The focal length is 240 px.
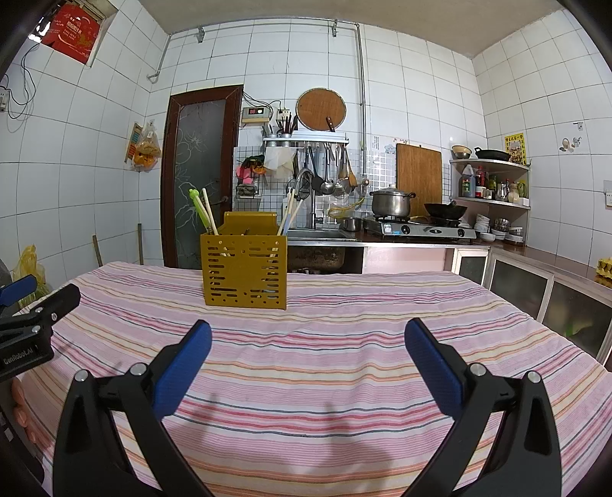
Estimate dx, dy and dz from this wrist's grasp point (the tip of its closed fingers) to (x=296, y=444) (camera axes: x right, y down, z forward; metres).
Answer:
(-0.010, 0.120, 0.014)

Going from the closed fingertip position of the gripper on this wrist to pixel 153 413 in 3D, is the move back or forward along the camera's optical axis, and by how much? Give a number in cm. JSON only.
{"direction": "back", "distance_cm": 8.5}

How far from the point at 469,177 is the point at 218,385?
205.5cm

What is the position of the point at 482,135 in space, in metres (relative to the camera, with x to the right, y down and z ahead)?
(1.713, -1.136, 1.617)

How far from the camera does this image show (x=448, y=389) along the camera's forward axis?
0.201 ft

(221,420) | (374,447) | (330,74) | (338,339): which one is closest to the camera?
(374,447)

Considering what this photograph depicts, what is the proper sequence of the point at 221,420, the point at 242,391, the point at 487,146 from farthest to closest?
the point at 487,146
the point at 242,391
the point at 221,420

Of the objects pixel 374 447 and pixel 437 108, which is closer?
pixel 374 447

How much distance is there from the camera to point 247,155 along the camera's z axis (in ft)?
5.162

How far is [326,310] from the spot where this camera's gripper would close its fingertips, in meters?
0.280

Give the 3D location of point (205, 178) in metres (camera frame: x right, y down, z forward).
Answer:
(-0.773, -0.551, 1.615)

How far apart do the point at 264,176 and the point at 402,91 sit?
136.1 centimetres

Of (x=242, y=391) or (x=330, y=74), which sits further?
(x=330, y=74)

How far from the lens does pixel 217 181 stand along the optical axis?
5.324 feet

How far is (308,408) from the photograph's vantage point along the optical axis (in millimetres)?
185

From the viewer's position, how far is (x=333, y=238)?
1.213 m

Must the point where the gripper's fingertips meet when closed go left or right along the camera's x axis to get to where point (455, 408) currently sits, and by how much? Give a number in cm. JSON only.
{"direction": "right", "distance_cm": 4.8}

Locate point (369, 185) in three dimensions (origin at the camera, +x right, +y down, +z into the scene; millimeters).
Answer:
(461, -483, 1647)

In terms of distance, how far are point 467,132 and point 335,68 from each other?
4.356 feet

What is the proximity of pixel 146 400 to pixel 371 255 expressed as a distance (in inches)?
47.31

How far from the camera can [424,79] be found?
1.498 meters

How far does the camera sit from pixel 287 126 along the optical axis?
1.508m

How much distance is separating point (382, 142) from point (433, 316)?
5.286 feet

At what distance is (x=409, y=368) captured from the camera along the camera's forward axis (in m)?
0.234

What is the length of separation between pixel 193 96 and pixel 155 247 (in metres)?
1.296

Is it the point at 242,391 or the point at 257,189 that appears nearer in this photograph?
the point at 242,391

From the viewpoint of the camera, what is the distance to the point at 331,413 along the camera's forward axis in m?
0.179
